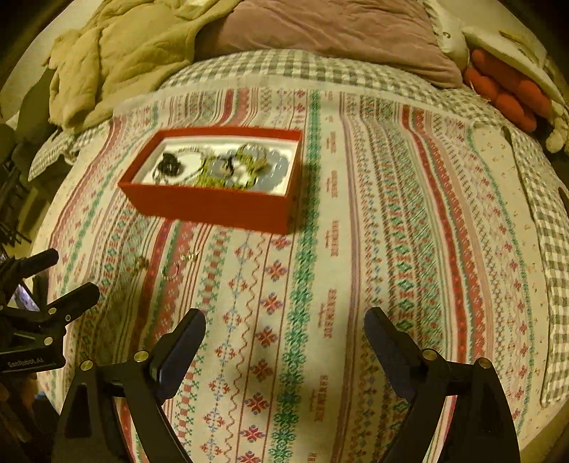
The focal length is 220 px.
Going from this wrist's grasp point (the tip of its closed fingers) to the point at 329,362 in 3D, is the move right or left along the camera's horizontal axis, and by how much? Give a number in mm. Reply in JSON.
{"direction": "right", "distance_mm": 33}

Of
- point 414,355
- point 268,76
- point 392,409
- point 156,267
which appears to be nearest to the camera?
point 414,355

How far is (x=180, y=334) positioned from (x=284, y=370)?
0.10 metres

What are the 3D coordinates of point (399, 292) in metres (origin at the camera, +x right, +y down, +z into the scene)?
(0.100, 0.037, 0.172)

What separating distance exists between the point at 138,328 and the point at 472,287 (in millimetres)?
340

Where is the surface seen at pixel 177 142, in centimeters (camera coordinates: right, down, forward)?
(-12.8, -12.8, 21.7)

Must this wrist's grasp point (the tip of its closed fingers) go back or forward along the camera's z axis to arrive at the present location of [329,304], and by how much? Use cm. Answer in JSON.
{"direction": "forward", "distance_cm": 4.4}

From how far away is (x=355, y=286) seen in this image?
0.581 ft

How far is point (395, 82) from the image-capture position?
31.0 centimetres

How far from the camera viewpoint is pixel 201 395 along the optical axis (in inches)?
5.48

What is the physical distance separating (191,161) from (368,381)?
0.27 m

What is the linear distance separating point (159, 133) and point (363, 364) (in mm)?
323

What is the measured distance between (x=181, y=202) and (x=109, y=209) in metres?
0.15

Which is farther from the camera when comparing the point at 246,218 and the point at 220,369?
the point at 246,218

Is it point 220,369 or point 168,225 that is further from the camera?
point 168,225

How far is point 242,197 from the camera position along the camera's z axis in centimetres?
16.4

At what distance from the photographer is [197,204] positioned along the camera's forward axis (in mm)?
182

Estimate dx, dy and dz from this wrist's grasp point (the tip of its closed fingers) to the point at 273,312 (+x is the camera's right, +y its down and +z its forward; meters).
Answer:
(-0.011, 0.014, 0.045)

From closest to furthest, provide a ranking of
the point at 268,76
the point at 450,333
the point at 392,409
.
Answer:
1. the point at 392,409
2. the point at 450,333
3. the point at 268,76

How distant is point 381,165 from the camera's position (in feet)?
0.78

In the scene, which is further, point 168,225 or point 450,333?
point 168,225

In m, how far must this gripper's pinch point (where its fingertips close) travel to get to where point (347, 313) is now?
0.07

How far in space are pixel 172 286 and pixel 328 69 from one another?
448mm

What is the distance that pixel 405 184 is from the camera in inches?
8.90

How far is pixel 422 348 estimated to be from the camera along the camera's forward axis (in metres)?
0.15

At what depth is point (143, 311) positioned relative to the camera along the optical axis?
0.566 ft

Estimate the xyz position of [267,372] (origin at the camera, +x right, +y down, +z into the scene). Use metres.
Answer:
(-0.014, 0.095, 0.152)
